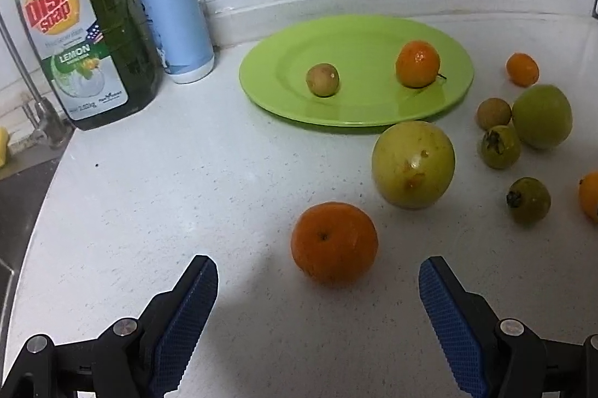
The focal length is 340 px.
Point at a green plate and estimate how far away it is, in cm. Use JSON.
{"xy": [363, 45], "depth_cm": 34.6}
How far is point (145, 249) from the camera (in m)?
0.19
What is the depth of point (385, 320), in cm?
15.0
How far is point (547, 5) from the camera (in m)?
0.43
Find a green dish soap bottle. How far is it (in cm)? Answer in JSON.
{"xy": [77, 7], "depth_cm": 21.4}
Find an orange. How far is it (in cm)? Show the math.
Pixel: (335, 242)
Edges: (296, 224), (372, 262)
Span in pixels = √((372 − 296)² + (262 − 224)²) = 85 px
Physical span ≈ 4.0 cm
Distance = focal length × physical span ÷ span in pixels = 340 × 4.0 ÷ 85 = 16.0 cm
